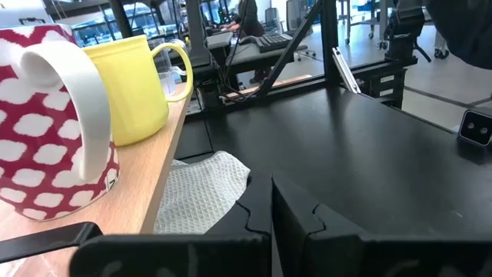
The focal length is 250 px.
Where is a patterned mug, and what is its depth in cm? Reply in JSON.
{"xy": [46, 131], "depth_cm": 12.9}
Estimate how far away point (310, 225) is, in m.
0.06
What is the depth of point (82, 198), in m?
0.15
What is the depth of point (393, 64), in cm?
74.7
